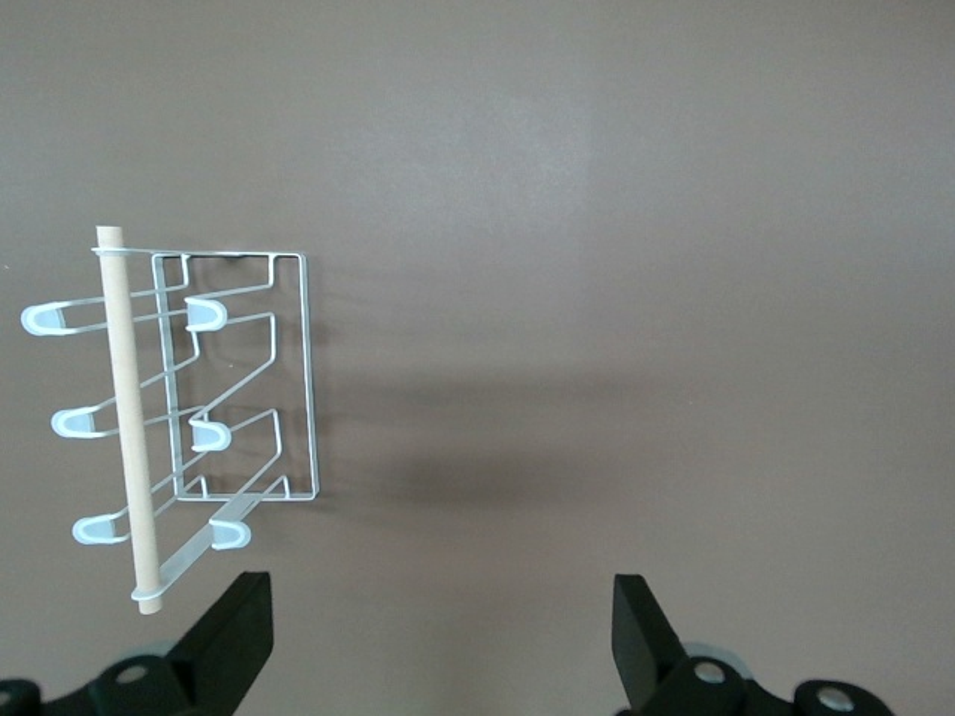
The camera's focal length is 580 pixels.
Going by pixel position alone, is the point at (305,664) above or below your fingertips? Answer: Below
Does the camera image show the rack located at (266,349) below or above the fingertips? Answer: Above
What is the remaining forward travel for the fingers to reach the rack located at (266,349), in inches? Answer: 14.1 in
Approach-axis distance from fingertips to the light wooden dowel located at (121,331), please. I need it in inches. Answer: 7.3 in
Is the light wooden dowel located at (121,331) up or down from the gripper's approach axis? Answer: Up
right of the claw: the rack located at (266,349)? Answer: No
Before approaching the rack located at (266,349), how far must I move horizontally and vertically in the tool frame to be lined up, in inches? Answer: Left: 7.2 in, then up: 1.7 in
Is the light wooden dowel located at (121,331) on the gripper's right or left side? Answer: Left
